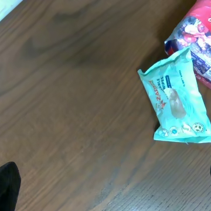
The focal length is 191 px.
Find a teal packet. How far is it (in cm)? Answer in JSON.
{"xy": [178, 100], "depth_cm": 24.4}
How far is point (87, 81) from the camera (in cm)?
30.5
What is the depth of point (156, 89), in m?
0.268
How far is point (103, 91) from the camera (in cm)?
29.9
